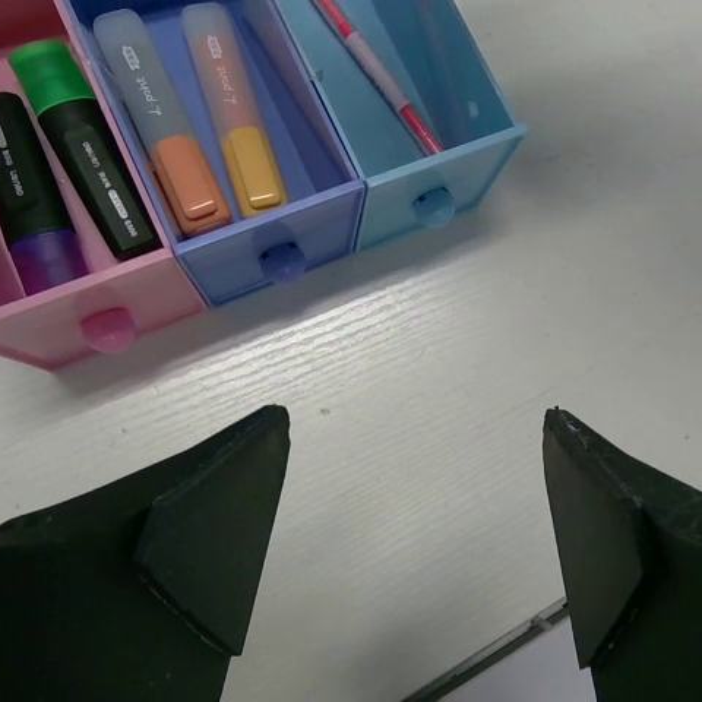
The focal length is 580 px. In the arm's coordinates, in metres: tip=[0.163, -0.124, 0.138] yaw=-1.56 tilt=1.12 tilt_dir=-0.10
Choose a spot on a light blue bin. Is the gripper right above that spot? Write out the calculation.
Light blue bin: pixel (420, 37)
Going straight down, the gripper lands at: (360, 450)
Error right in the picture: about 0.018 m
Error up in the picture: about 0.201 m
Picture right, in the arm's axes = (cos(yaw), sin(yaw)) = (cos(-1.56), sin(-1.56)) = (0.011, -1.000)
Picture up, in the arm's axes = (-sin(yaw), cos(yaw)) = (1.000, 0.011)
Move = error right * picture right + error up * picture up = 0.018 * (0.011, -1.000) + 0.201 * (1.000, 0.011) = (0.201, -0.016) m
Goal = tip + move = (0.163, -0.124) + (0.201, -0.016) = (0.364, -0.140) m
Length of the move = sqrt(0.201^2 + (-0.016)^2) = 0.202 m
Lined up (within 0.02 m)? 0.202 >= 0.02, so no
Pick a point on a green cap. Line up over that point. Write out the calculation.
Green cap: pixel (46, 69)
Going straight down, the gripper lands at: (360, 450)
Error right in the picture: about -0.151 m
Error up in the picture: about 0.167 m
Picture right, in the arm's axes = (cos(yaw), sin(yaw)) = (cos(-1.56), sin(-1.56)) = (0.011, -1.000)
Picture up, in the arm's axes = (-sin(yaw), cos(yaw)) = (1.000, 0.011)
Move = error right * picture right + error up * picture up = -0.151 * (0.011, -1.000) + 0.167 * (1.000, 0.011) = (0.165, 0.153) m
Goal = tip + move = (0.163, -0.124) + (0.165, 0.153) = (0.328, 0.029) m
Length of the move = sqrt(0.165^2 + 0.153^2) = 0.225 m
Lined up already (within 0.02 m)? 0.225 >= 0.02, so no
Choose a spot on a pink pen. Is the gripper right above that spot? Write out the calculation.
Pink pen: pixel (345, 29)
Going straight down, the gripper lands at: (360, 450)
Error right in the picture: about -0.018 m
Error up in the picture: about 0.219 m
Picture right, in the arm's axes = (cos(yaw), sin(yaw)) = (cos(-1.56), sin(-1.56)) = (0.011, -1.000)
Picture up, in the arm's axes = (-sin(yaw), cos(yaw)) = (1.000, 0.011)
Move = error right * picture right + error up * picture up = -0.018 * (0.011, -1.000) + 0.219 * (1.000, 0.011) = (0.219, 0.020) m
Goal = tip + move = (0.163, -0.124) + (0.219, 0.020) = (0.382, -0.104) m
Length of the move = sqrt(0.219^2 + 0.020^2) = 0.220 m
Lined up (within 0.02 m)? 0.220 >= 0.02, so no
